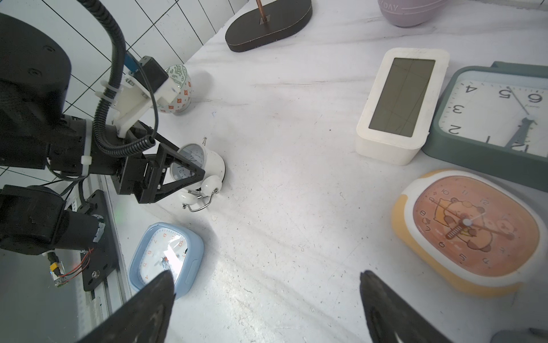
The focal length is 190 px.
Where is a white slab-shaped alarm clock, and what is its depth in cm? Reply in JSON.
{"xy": [392, 129], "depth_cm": 22.6}
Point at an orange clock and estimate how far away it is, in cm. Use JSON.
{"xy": [472, 230], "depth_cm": 17.6}
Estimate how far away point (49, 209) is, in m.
0.303
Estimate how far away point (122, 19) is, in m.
0.463
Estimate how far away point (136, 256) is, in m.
0.283
